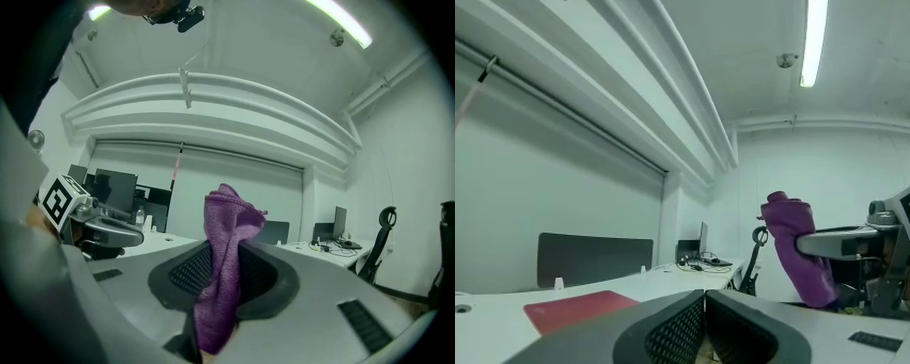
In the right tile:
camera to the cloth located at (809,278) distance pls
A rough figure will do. around 0.14 m
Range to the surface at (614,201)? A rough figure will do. around 1.24 m
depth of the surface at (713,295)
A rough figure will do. around 0.08 m
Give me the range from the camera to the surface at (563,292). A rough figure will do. around 0.51 m
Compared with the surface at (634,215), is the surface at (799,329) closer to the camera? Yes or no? yes
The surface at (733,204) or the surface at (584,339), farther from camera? the surface at (733,204)
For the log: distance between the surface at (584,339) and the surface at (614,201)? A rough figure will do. around 1.30 m
